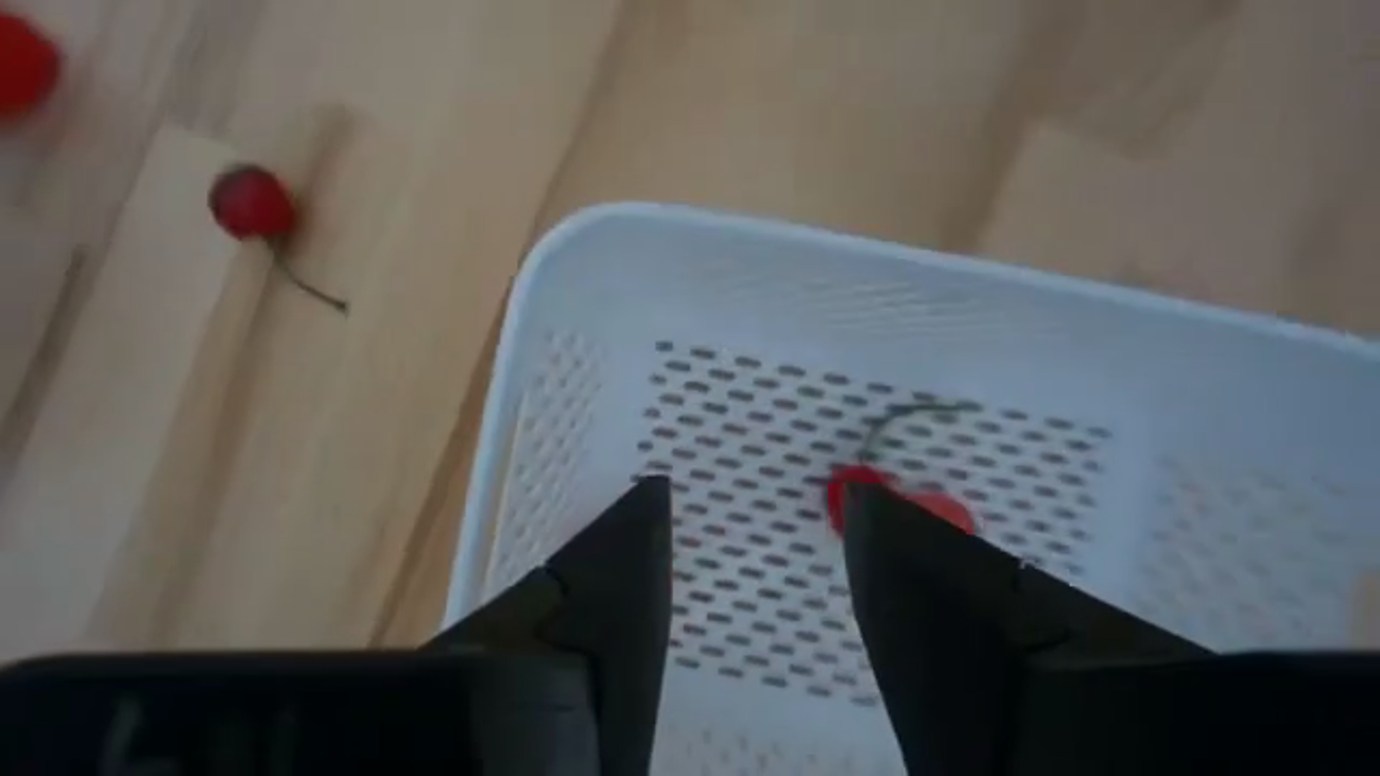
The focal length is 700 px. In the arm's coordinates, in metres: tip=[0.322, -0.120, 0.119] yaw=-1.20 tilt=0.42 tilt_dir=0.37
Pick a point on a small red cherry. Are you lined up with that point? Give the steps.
Small red cherry: at (251, 203)
Spot straight below the gripper: (728, 479)
Offset right in the image: about -0.153 m
Offset up in the image: about 0.089 m
Image right, in the arm's axes = (cos(yaw), sin(yaw)) = (cos(-1.20), sin(-1.20)) = (0.362, -0.932)
Image up, in the arm's axes = (-sin(yaw), cos(yaw)) = (0.932, 0.362)
Move = offset right * image right + offset up * image up = -0.153 * (0.362, -0.932) + 0.089 * (0.932, 0.362) = (0.028, 0.175) m
Goal = tip + move = (0.322, -0.120) + (0.028, 0.175) = (0.350, 0.055) m
Distance to move = sqrt(0.028^2 + 0.175^2) = 0.177 m
Lined up (within 0.02 m)? 0.177 >= 0.02, so no
